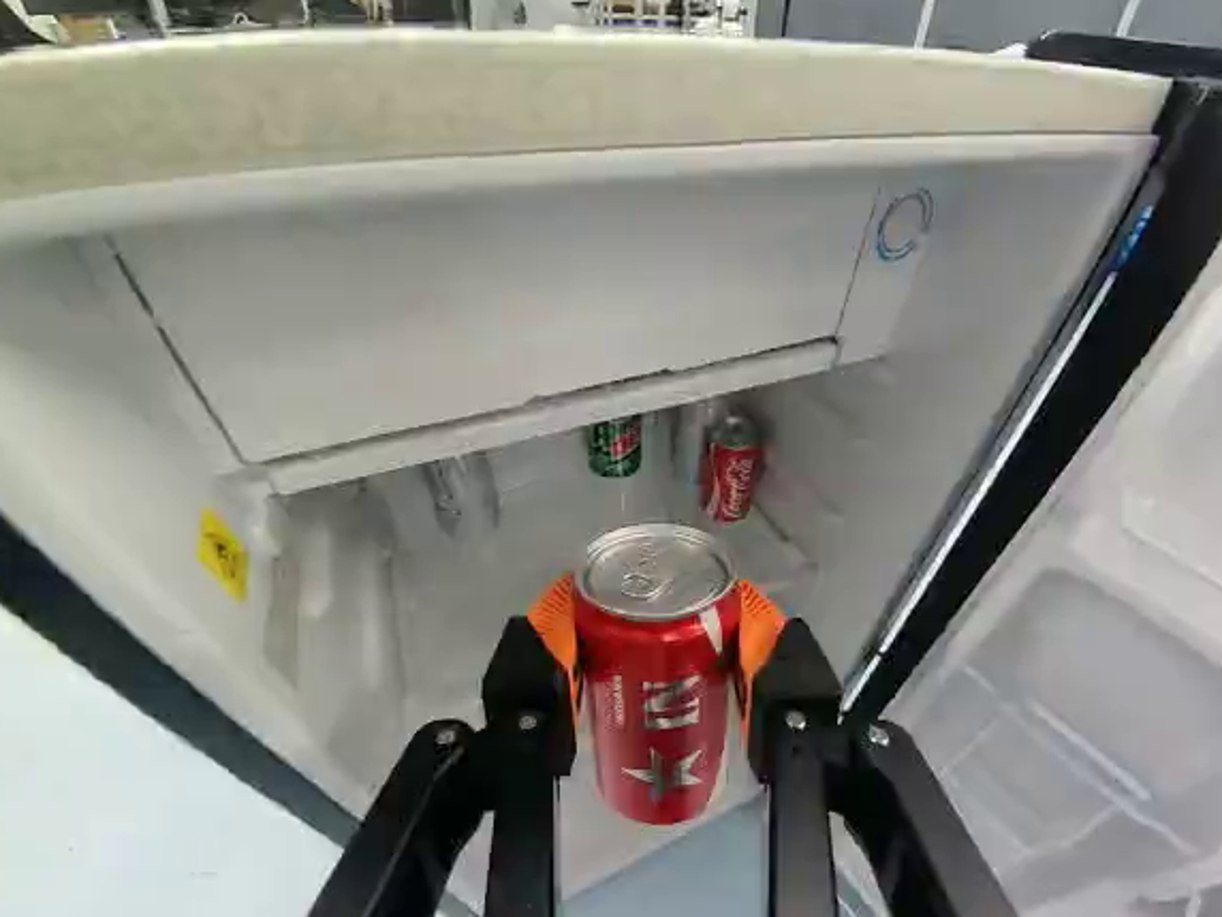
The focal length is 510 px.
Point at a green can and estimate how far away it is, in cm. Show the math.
Pixel: (612, 449)
Edges: (586, 446), (641, 446)
Size in the image = 641 - 586 = 55 px
True size ≈ 6.4 cm
Distance from the camera = focal length · true size / size in the image = 510 · 6.4 / 55 = 59.3 cm
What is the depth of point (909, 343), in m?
0.34
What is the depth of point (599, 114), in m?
0.13
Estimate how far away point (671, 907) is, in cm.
65.0
